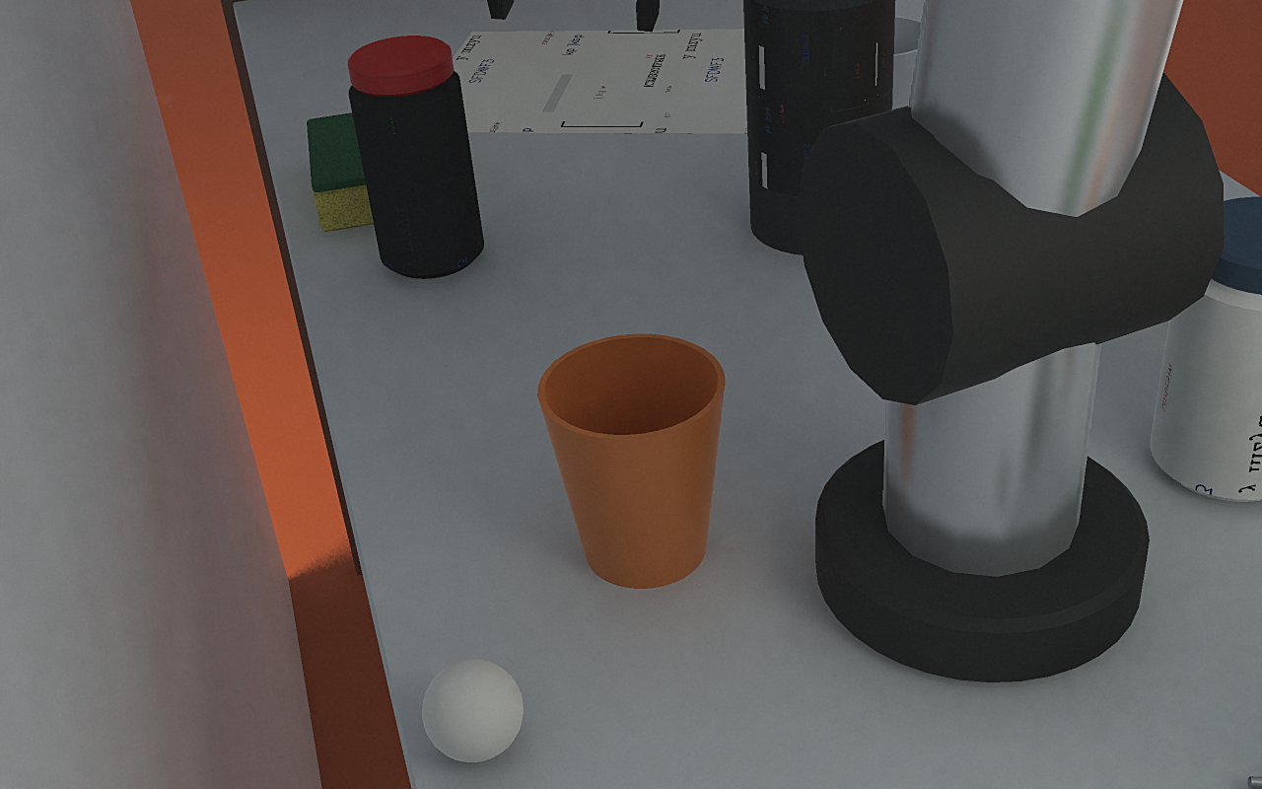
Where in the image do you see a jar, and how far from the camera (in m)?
(415, 156), 0.857 m

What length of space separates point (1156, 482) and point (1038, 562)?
5.13 inches

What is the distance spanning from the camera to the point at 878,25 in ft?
2.712

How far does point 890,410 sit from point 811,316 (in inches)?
9.94

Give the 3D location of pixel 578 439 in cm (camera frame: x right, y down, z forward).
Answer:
(-2.2, 1.9, 60.4)

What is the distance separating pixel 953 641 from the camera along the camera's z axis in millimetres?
581

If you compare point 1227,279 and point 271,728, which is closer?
point 1227,279

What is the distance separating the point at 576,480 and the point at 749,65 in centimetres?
34.2

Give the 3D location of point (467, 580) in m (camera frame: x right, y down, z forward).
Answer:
(-0.075, 0.086, 0.670)

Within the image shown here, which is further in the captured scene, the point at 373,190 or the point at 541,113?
the point at 541,113

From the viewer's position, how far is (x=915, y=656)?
59.4cm

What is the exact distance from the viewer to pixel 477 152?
1061mm

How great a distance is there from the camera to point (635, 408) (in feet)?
2.215

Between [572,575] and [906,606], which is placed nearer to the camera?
[906,606]

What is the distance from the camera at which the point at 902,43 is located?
1016 mm

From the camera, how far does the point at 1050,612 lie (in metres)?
0.575

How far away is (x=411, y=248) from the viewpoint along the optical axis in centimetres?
89.1

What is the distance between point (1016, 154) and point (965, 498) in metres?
0.153
